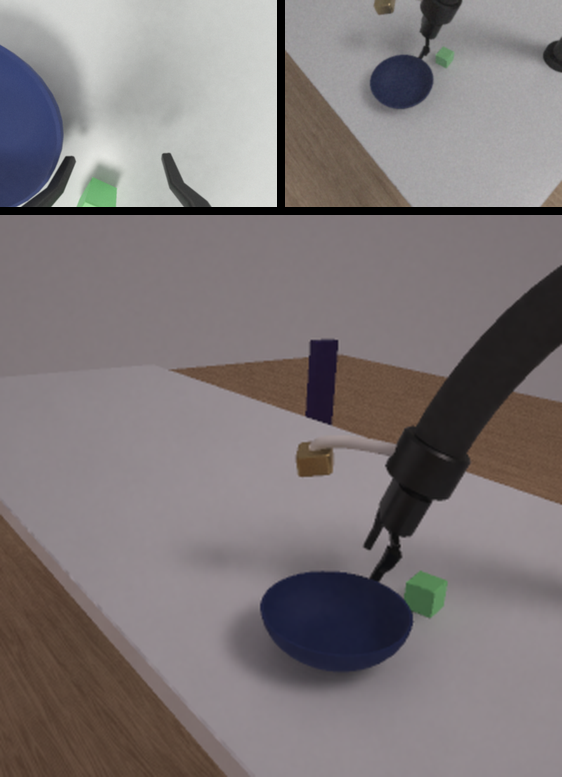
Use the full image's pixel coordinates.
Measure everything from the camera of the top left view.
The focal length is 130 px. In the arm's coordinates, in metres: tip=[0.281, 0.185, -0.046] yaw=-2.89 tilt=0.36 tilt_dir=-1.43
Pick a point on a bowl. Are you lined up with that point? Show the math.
Bowl: pixel (12, 130)
Spot straight below the gripper: (119, 144)
Error right in the image: about -0.109 m
Error up in the image: about 0.023 m
Image right, in the arm's axes = (cos(yaw), sin(yaw)) = (cos(-2.89), sin(-2.89)) = (-0.969, -0.249)
Image up, in the arm's axes = (-sin(yaw), cos(yaw)) = (0.249, -0.969)
Move = error right * image right + error up * image up = -0.109 * (-0.969, -0.249) + 0.023 * (0.249, -0.969) = (0.111, 0.005) m
Goal = tip + move = (0.281, 0.185) + (0.111, 0.005) = (0.392, 0.190) m
Length of the move = sqrt(0.111^2 + 0.005^2) = 0.111 m
Lined up (within 0.02 m)? 0.111 >= 0.02, so no
